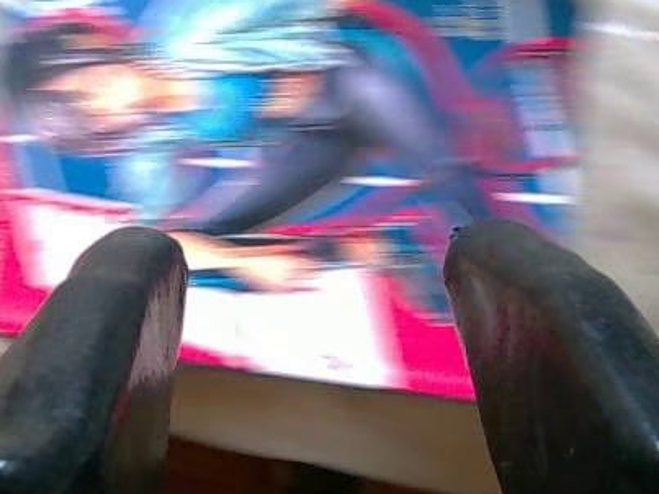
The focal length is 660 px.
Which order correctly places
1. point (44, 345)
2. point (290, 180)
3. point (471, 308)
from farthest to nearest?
point (290, 180)
point (471, 308)
point (44, 345)

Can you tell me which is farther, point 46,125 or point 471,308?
point 46,125

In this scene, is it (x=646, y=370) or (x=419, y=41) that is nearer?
(x=646, y=370)

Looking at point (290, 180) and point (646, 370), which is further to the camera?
point (290, 180)

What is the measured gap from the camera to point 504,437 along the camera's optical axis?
8.1 cm

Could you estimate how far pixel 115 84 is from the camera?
0.778 feet

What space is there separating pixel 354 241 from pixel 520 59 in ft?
0.28

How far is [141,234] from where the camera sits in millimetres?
89

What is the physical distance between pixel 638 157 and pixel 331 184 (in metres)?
0.10

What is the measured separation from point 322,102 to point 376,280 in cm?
6.5

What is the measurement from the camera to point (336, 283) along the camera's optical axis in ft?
0.74

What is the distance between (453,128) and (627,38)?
0.07 metres

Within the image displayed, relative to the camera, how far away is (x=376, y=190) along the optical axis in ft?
0.75

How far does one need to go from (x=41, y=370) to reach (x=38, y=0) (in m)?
0.23

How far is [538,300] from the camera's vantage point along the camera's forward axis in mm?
72

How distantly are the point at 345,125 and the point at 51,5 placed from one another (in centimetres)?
11.7

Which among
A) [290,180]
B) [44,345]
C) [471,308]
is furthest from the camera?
[290,180]

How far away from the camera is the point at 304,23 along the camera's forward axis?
236 mm

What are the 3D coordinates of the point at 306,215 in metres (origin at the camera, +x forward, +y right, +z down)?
(0.230, -0.008, -0.011)

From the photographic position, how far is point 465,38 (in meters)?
0.23

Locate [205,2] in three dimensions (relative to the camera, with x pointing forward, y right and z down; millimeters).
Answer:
(238, -44, -86)

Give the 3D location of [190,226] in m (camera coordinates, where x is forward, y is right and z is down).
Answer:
(0.231, -0.049, -0.007)

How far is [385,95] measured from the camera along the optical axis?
23.2 centimetres
